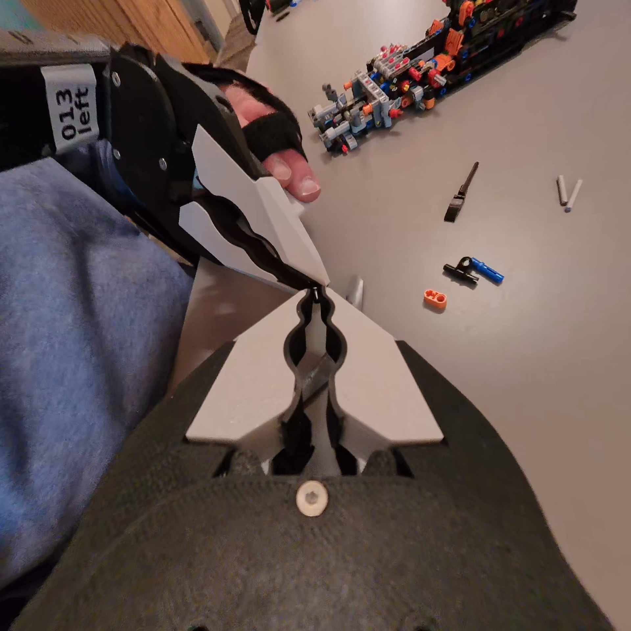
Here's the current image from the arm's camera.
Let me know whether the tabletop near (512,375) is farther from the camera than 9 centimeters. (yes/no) Yes.
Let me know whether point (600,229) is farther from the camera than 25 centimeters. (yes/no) No.
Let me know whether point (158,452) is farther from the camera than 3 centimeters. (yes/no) Yes.
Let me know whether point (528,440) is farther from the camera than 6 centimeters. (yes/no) Yes.
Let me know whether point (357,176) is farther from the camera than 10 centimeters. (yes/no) Yes.
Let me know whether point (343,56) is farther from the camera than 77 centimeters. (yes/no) No.
